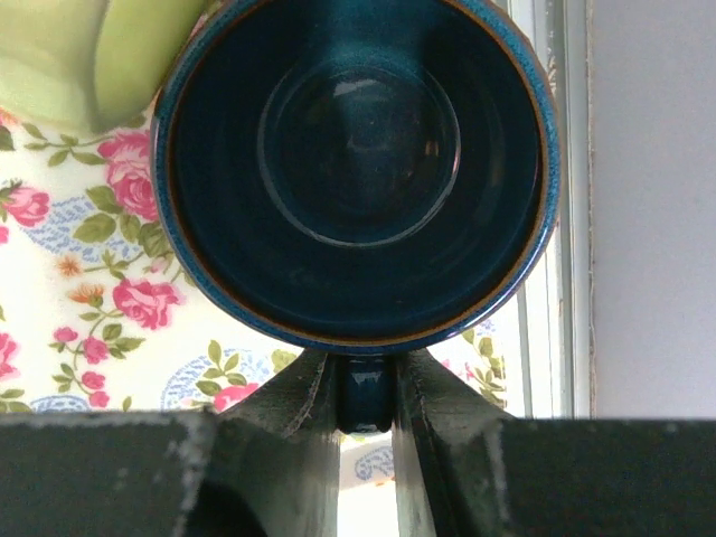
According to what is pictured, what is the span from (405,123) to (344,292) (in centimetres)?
4.1

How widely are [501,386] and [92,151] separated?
0.527 ft

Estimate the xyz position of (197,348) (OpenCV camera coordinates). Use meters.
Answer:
(-0.055, 0.028, 0.167)

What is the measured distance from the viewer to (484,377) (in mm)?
184

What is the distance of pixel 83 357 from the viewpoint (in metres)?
0.162

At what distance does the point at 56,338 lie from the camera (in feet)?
0.520

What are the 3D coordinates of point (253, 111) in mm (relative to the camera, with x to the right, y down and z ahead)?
(-23, -34, 104)

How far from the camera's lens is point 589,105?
0.677ft

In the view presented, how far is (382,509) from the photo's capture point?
0.209 m

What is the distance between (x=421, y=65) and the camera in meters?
0.102

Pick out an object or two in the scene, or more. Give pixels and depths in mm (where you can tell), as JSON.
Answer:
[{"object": "dark blue mug", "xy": [358, 168], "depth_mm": 112}, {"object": "flowered tray", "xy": [2, 280], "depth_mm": 150}, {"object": "pale green mug", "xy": [58, 50]}]

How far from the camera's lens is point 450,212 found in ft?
0.364

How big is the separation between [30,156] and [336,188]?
0.310 ft

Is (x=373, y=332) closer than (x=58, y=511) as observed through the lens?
No

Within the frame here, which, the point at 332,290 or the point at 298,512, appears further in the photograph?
the point at 332,290

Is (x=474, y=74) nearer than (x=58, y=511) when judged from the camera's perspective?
No

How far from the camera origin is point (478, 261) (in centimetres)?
10.5

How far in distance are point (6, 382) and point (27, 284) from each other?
0.119 feet
